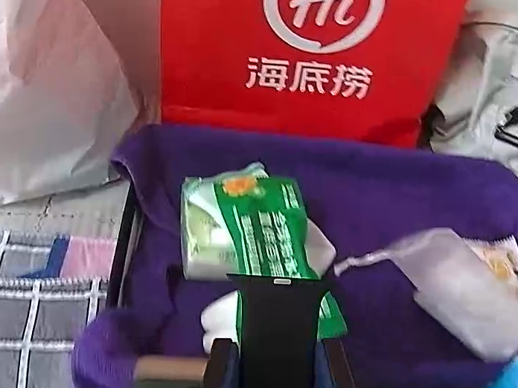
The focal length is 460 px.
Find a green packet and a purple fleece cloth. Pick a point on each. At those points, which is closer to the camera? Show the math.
Green packet: at (242, 218), depth ≈ 27.5 cm
Purple fleece cloth: at (366, 195), depth ≈ 38.1 cm
Compare the depths: 27.5 < 38.1
Closer to the camera: green packet
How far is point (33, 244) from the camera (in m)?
0.30
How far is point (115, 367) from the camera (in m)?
0.22
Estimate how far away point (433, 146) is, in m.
0.45
